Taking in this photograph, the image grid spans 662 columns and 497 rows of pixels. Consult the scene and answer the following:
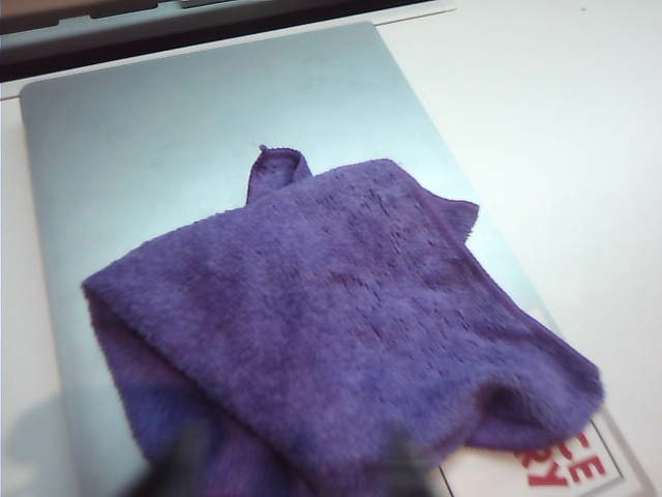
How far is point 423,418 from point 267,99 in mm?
209

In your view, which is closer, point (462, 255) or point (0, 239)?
point (462, 255)

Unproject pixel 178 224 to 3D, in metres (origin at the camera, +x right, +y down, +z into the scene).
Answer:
(-0.085, -0.014, 0.248)

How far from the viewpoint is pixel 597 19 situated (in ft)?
1.299

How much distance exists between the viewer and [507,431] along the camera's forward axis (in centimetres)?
20.6

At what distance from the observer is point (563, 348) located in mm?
223

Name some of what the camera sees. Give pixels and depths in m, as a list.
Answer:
- pale sticker (564, 472): 0.209 m
- rag (341, 331): 0.194 m

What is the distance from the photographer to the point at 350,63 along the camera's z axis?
317mm

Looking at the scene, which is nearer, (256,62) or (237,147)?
(237,147)

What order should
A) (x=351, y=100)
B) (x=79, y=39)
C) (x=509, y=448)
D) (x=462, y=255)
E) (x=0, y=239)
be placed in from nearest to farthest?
1. (x=509, y=448)
2. (x=462, y=255)
3. (x=0, y=239)
4. (x=351, y=100)
5. (x=79, y=39)

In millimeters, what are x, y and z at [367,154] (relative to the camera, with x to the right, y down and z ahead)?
(17, -57, 283)

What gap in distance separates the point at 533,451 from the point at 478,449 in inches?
0.99

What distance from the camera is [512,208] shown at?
296 mm

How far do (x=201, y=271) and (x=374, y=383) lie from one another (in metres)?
0.083

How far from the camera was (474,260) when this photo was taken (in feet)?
0.759

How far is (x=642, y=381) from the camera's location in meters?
0.252

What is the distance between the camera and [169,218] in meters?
0.249

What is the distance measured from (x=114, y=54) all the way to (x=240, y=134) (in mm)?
129
